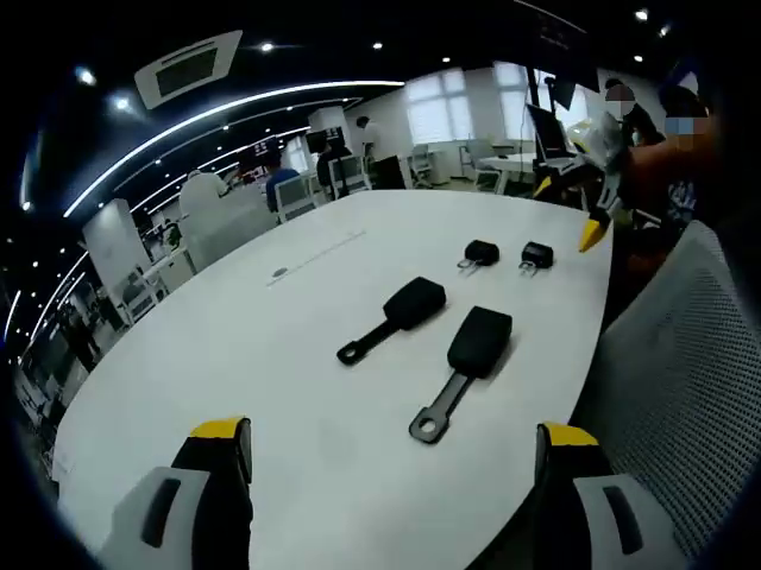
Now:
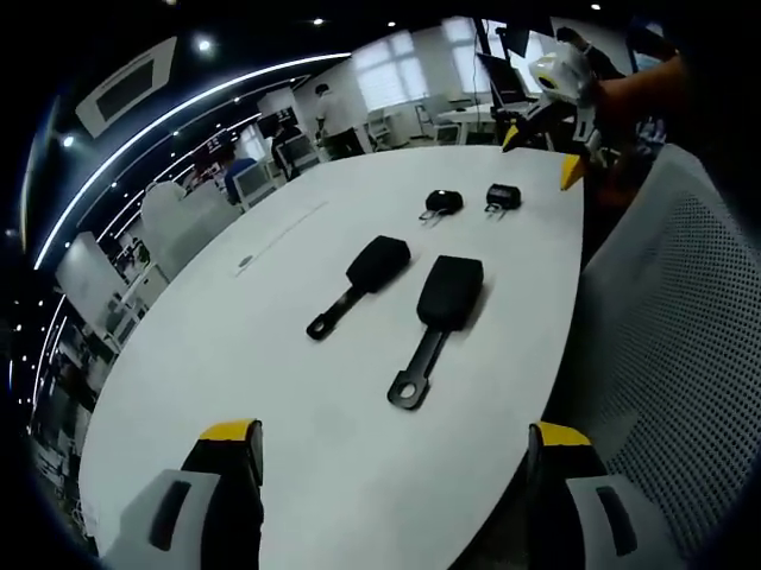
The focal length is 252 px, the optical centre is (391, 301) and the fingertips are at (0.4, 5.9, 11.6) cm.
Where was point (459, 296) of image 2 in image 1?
[488, 346]
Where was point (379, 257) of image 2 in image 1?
[417, 298]
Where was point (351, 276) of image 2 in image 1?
[387, 310]
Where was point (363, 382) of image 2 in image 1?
[384, 414]
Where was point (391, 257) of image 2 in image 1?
[428, 300]
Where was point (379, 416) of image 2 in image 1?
[396, 445]
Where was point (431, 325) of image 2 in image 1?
[457, 370]
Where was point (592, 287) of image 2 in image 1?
[608, 351]
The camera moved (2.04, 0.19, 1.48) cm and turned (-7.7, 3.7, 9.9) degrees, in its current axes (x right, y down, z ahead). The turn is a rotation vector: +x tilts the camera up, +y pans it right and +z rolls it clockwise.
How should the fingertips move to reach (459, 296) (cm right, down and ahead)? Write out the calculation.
Same point in image 1: (488, 346)
Lens distortion: too large to triangulate
Depth ≈ 21.4 cm
Right of the camera ≈ 6.0 cm
Down from the camera ≈ -0.5 cm
Offset = (right, down, depth) - fingertips = (6.0, -0.5, 21.4) - (0.4, 5.9, 11.6) = (5.6, -6.4, 9.8) cm
Between the fingers? no
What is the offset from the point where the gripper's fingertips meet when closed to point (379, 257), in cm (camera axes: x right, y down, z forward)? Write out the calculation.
Same point in image 1: (417, 298)
Lens distortion: small
With the camera's turn undone = (417, 298) rotated by (7.7, -3.7, -9.9) degrees = (397, 261)
Disparity in x = 397 - 379 = 18 px
Pixels from centre = 397 - 391 = 6 px
Depth = (focal length * move right - pixels from centre * move ahead) / disparity = (252 * 2.04 - 6 * 1.48) / 18 = (514.08 - 8.88) / 18 = 505.2 / 18 = 28.1 cm
Right of the camera ≈ -1.3 cm
Down from the camera ≈ -5.1 cm
Offset = (right, down, depth) - fingertips = (-1.3, -5.1, 28.1) - (0.4, 5.9, 11.6) = (-1.7, -11.0, 16.5) cm
Between the fingers? no
